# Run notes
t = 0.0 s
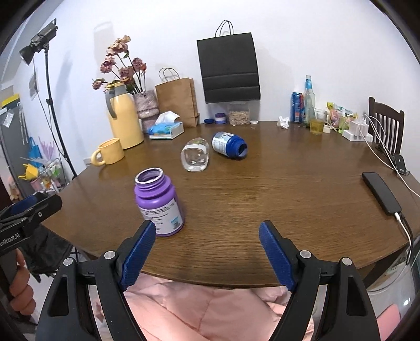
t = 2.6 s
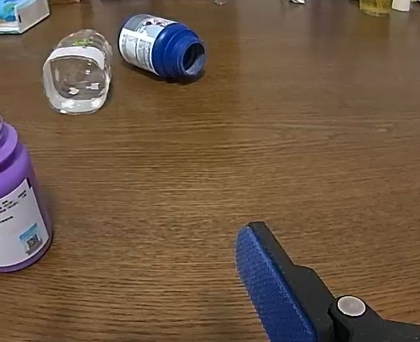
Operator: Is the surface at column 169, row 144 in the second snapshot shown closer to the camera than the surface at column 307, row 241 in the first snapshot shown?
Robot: No.
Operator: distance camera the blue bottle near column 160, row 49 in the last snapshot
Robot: 40.0 centimeters.
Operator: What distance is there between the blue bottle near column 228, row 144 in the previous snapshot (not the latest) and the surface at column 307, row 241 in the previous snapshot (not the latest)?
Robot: 29.2 centimeters.
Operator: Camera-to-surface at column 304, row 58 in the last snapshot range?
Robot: 48.3 centimeters.
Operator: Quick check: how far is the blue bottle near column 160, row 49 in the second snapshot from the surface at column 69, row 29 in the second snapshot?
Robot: 27.8 centimeters.
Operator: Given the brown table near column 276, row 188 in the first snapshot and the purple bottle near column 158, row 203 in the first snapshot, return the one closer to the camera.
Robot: The purple bottle.
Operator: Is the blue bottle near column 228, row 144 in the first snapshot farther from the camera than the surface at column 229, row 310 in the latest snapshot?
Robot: Yes.
